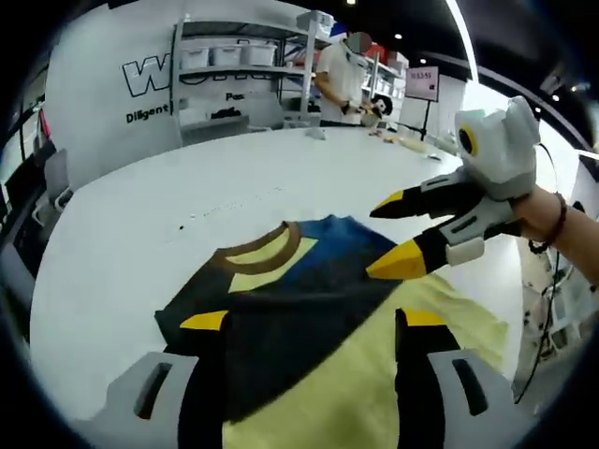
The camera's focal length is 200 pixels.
Which has the lower depth value, the spot at (416, 283) or the spot at (262, 321)?

Between the spot at (416, 283) and the spot at (262, 321), the lens is nearest to the spot at (262, 321).

Which one's further back, the spot at (339, 88) or the spot at (453, 106)?

As for the spot at (339, 88) and the spot at (453, 106), the farther away is the spot at (453, 106).

What depth does the camera see the spot at (423, 98) at? I need it in inches.

The camera is separated from the spot at (423, 98) by 52.2 inches.

How much distance lies between the spot at (357, 313) and the spot at (423, 98), point to point? I need it in inches.

A straight line from the spot at (357, 313) to the spot at (423, 98) would be 78.8 inches long.

